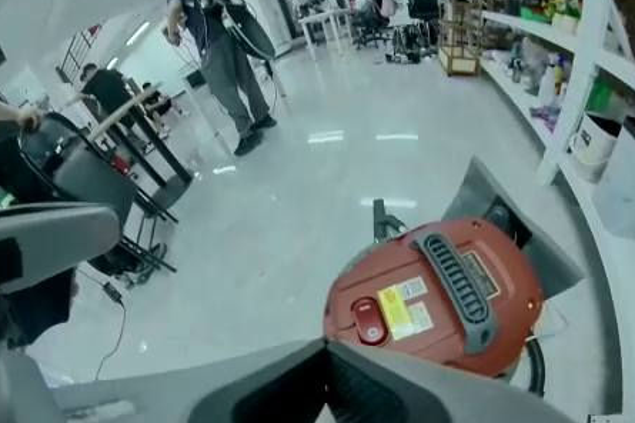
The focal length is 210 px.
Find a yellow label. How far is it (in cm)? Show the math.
Location: (394, 312)
Edge pixels: (384, 288), (406, 335)
Apparent size = √((406 − 384)² + (335 − 288)²) = 52 px
Actual size ≈ 5.7 cm
Depth = focal length × actual size / apparent size = 210 × 5.7 / 52 = 23.0 cm
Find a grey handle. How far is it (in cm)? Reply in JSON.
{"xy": [474, 312], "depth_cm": 16.9}
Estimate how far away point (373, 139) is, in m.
1.196
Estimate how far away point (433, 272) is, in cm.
23.4
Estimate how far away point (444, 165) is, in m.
0.924
